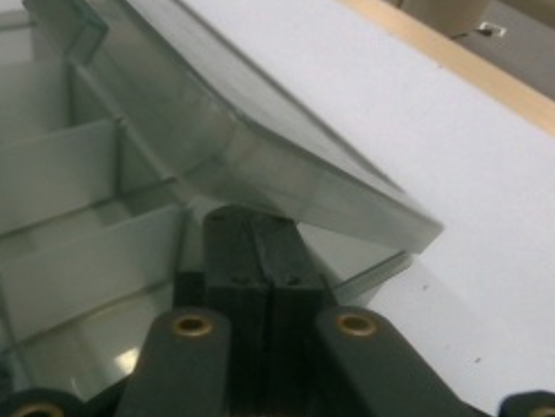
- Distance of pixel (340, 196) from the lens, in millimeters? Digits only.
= 118
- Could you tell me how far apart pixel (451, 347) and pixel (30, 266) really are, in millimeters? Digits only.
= 160
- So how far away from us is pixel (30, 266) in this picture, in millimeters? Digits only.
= 125
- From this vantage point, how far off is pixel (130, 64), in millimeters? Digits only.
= 87
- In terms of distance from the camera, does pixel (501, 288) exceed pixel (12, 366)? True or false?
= true
